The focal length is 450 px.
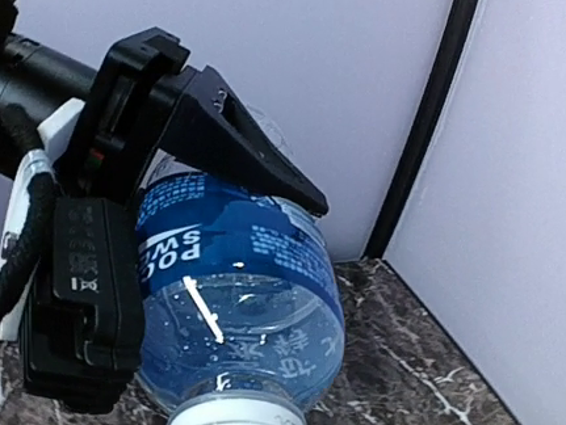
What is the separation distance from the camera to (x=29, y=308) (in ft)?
0.290

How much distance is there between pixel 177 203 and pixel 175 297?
0.112 feet

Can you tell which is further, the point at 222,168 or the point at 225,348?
the point at 222,168

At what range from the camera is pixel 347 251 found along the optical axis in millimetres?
876

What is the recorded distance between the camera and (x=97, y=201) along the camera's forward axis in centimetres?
11.4

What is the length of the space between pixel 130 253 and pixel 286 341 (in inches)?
1.79

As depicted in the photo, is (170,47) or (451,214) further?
(451,214)

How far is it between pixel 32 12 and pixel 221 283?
482 millimetres

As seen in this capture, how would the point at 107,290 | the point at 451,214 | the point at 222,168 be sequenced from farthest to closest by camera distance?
1. the point at 451,214
2. the point at 222,168
3. the point at 107,290

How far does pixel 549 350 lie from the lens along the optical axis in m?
0.555

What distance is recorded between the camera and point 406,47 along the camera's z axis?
0.684 meters

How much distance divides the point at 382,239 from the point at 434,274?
0.139 meters

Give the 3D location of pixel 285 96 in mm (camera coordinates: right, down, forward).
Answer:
(5, -168, 636)

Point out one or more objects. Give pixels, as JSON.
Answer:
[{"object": "clear blue-labelled plastic bottle", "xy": [235, 294]}]

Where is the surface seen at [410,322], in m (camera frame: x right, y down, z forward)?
(0.211, 0.176, 0.705)

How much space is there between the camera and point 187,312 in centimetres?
10.6

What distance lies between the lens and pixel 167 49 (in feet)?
0.491

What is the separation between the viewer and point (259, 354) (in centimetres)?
10.6
